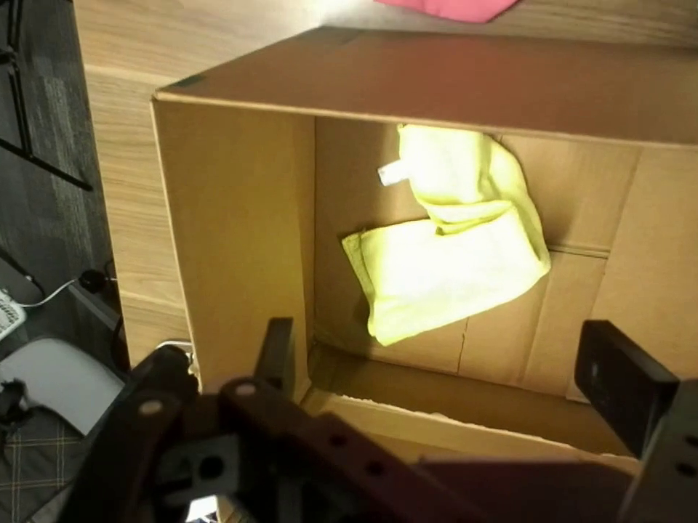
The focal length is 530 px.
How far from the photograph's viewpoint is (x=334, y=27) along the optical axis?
472 mm

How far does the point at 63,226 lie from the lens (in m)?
1.646

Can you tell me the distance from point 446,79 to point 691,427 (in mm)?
230

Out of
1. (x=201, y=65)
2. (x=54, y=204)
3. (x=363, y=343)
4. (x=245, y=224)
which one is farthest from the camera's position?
(x=54, y=204)

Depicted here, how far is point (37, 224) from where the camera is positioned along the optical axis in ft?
5.478

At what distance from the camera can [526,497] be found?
87 millimetres

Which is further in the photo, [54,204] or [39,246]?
[39,246]

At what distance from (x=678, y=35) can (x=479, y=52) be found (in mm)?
169

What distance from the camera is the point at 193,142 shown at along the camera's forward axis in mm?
294

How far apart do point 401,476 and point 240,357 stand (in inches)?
12.93

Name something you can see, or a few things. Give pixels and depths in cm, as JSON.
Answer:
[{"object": "yellow towel", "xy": [451, 268], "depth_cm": 52.7}]

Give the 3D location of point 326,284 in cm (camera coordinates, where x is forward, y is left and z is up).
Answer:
(60.0, 2.6, -2.6)

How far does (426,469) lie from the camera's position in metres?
0.098

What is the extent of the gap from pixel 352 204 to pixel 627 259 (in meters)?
0.263

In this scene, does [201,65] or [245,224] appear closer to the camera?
[245,224]

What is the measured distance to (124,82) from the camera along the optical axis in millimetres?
548

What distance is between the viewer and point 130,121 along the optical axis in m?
0.569

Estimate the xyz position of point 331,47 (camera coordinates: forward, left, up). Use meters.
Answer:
(0.374, 0.012, 0.150)
